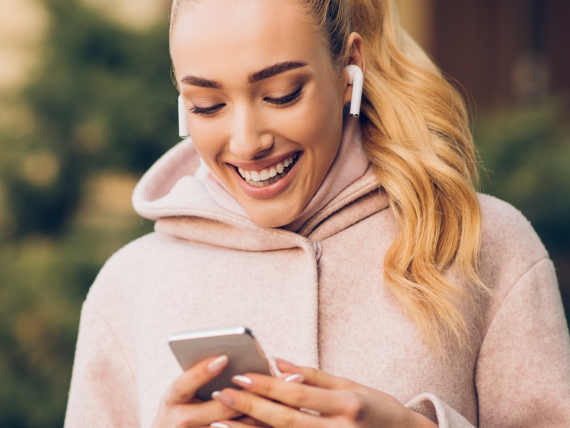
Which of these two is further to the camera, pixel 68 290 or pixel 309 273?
pixel 68 290

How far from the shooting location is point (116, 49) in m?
4.13

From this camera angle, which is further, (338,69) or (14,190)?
(14,190)

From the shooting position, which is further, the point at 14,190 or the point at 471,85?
the point at 471,85

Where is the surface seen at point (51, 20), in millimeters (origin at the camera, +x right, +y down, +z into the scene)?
(-1041, -860, 4063)

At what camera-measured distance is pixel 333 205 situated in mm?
1637

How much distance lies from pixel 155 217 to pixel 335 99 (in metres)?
0.42

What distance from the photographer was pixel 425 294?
1.54m

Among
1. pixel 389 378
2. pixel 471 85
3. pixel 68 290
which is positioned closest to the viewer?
pixel 389 378

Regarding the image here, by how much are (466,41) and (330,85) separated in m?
4.66

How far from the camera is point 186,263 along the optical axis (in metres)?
1.68

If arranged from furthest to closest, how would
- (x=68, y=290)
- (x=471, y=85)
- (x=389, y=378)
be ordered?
(x=471, y=85) > (x=68, y=290) > (x=389, y=378)

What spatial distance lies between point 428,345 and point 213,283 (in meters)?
0.39

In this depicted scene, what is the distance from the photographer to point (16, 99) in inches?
163

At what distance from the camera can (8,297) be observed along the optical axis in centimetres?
383

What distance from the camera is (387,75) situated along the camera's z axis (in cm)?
175

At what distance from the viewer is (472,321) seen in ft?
5.14

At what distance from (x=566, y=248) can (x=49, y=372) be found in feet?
7.14

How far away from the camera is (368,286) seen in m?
1.60

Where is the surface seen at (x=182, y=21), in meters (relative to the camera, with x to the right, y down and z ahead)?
(-0.17, -0.32, 1.52)

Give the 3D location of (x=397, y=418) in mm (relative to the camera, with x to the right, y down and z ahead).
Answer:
(161, 294, 1343)

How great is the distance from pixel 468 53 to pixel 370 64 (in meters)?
4.43

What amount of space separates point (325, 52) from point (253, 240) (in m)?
0.35
